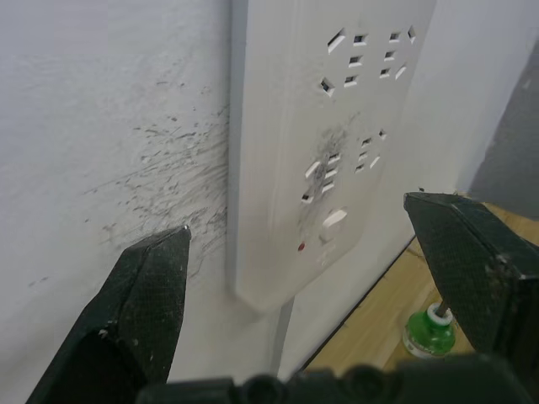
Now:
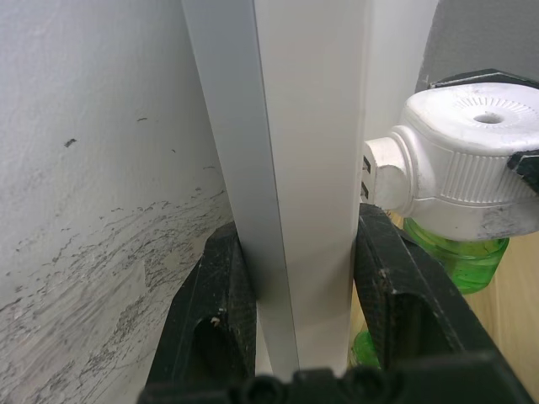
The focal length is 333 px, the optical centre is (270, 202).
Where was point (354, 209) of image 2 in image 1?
moved
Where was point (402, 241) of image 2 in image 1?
on the gripper
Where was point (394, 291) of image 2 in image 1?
on the gripper
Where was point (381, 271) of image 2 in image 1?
on the gripper
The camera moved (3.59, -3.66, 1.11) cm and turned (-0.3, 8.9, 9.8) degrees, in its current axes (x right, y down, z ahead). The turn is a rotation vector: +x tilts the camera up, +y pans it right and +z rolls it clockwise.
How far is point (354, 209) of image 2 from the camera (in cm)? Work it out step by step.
Match in image 1: it moved, so can't triangulate
Depth by eye ≈ 7.2 cm
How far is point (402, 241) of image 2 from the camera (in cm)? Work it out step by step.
Match in image 1: it moves with the camera, so can't triangulate
Depth by eye ≈ 7.1 cm
